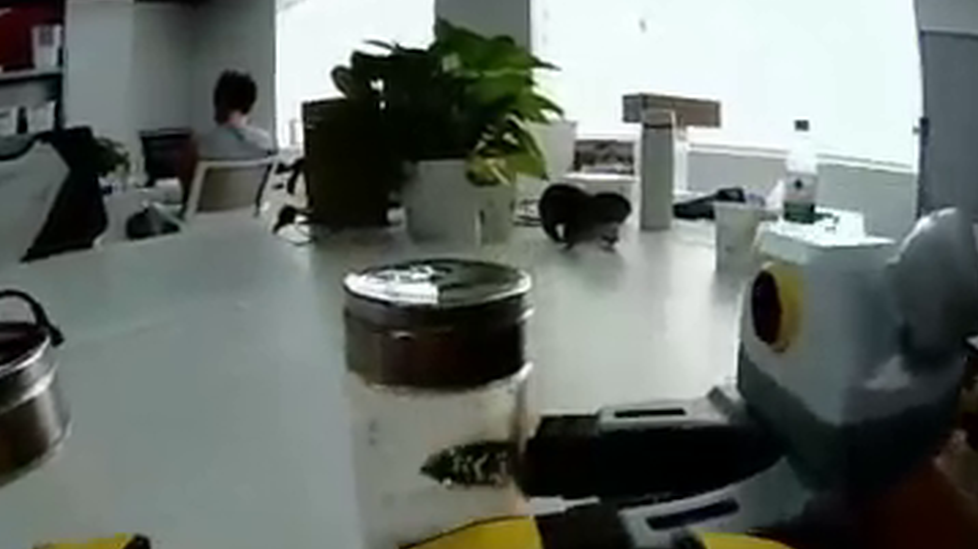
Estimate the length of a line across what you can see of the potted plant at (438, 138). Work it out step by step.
Real span ≈ 28.8 cm
Edge pixels: (383, 167), (537, 89)
Apparent span = √((537 − 383)² + (167 − 89)²) = 173 px
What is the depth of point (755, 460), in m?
0.165
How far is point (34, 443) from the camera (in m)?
0.105
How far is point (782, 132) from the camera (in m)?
1.872
